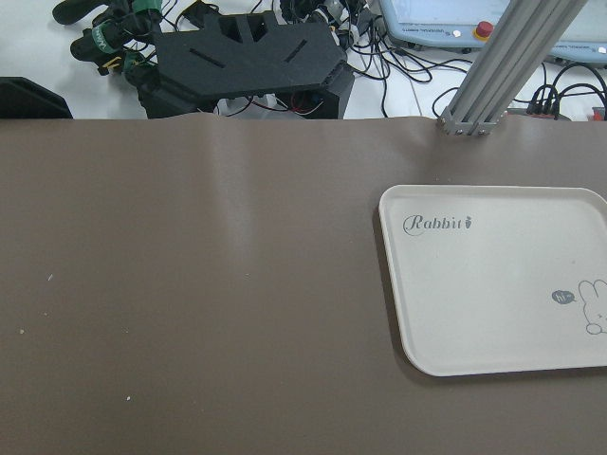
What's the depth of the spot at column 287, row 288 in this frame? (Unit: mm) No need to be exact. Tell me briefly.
Estimated at 458 mm.

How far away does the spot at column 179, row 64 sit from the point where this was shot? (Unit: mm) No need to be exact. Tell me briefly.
556 mm, roughly.

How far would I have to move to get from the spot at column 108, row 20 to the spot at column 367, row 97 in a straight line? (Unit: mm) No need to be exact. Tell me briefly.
Just about 413 mm.

